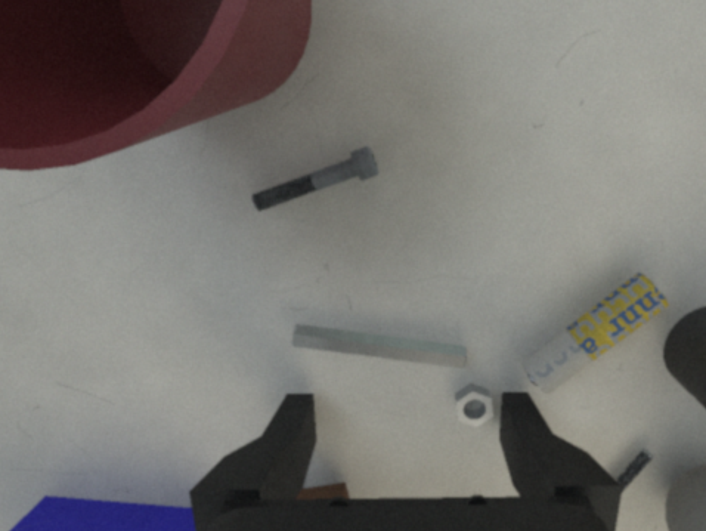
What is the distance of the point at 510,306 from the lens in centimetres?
17.0

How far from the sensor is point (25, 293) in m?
0.191

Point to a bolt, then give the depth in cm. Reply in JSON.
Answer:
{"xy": [634, 468], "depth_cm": 17.4}

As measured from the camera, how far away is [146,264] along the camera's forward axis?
0.183 metres

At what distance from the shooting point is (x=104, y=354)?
0.194m

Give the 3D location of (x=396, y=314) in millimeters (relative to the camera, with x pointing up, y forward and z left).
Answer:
(-18, 176, -16)

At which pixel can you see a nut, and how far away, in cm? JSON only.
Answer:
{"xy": [473, 414], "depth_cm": 17.9}

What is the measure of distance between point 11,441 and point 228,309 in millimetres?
103

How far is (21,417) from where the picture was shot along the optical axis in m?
0.205

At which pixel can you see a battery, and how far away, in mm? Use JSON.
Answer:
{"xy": [594, 333], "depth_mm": 155}

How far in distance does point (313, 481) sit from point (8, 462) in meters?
0.117

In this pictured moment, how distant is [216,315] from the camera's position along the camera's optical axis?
0.185 meters

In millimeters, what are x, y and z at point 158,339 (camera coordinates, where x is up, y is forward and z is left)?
(-27, 190, 67)

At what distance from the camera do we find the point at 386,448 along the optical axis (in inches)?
7.51

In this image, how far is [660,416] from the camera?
0.569ft
